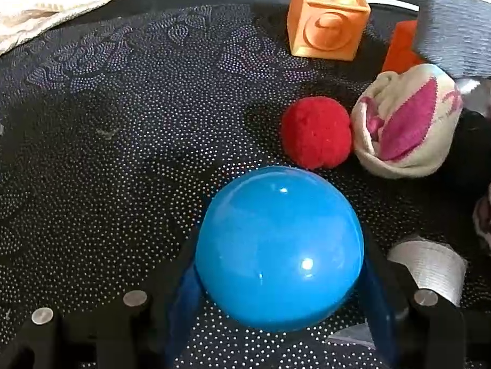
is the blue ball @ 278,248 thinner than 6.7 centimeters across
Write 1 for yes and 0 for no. 1
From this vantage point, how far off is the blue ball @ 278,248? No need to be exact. 0.07 meters
